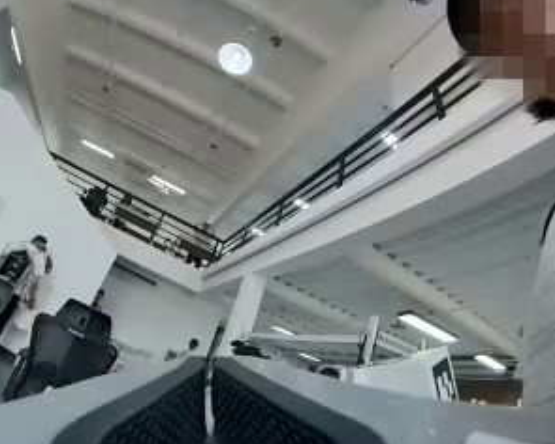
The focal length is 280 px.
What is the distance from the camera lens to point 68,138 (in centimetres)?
696.1

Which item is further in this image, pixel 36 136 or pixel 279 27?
pixel 279 27

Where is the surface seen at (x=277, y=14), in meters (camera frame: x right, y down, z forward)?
(0.154, -3.551, 4.224)

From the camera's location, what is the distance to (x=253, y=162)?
670.5 centimetres

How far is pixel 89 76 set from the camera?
17.862ft

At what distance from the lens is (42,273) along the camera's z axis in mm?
2918

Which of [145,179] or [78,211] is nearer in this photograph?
[78,211]

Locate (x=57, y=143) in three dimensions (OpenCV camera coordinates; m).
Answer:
(-6.430, -2.368, 6.524)

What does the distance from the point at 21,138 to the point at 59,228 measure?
173.7 centimetres

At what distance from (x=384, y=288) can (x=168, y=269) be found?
4014mm

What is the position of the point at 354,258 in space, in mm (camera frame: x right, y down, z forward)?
(754, 354, 2781)

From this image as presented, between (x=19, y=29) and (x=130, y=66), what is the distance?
2.576 m

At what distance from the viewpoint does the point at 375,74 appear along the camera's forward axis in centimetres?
372.8

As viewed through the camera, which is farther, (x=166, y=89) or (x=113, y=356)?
(x=166, y=89)

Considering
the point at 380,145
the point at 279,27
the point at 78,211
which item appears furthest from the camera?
the point at 279,27

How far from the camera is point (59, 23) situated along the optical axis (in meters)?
4.204

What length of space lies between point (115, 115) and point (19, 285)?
17.683ft

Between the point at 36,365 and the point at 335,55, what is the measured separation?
5730mm

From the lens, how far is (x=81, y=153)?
712.7 centimetres

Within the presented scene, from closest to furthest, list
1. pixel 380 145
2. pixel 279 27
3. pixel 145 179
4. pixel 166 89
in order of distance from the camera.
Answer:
1. pixel 380 145
2. pixel 279 27
3. pixel 166 89
4. pixel 145 179

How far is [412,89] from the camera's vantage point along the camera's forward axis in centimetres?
285.5

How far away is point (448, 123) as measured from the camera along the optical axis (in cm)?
166.5

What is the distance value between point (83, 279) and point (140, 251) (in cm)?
181.6
